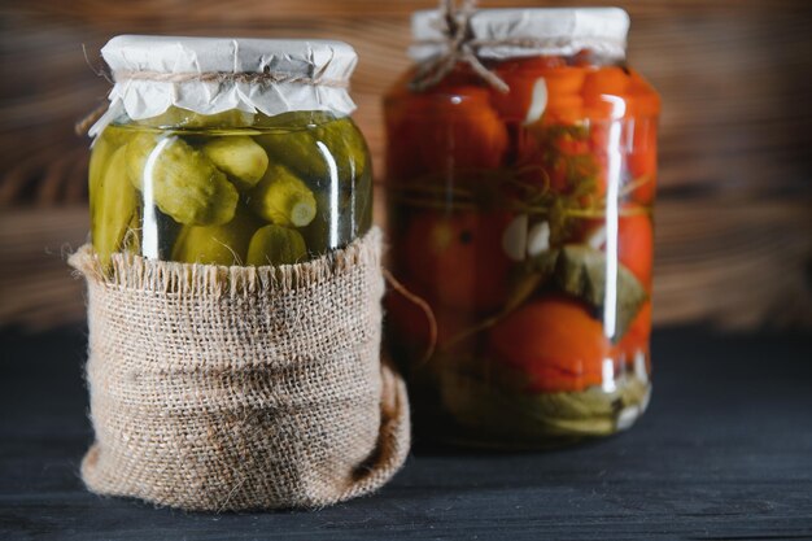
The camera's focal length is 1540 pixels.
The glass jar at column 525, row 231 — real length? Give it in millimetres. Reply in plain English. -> close to 182 millimetres
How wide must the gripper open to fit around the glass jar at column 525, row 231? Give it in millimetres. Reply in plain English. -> That'd be about 109 millimetres.
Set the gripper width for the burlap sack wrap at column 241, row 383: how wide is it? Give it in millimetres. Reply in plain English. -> Somewhere near 120 millimetres.
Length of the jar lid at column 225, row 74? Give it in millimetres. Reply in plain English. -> Best guess, 87 millimetres.
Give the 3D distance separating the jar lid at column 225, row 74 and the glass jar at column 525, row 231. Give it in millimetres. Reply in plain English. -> Estimated: 148 millimetres.
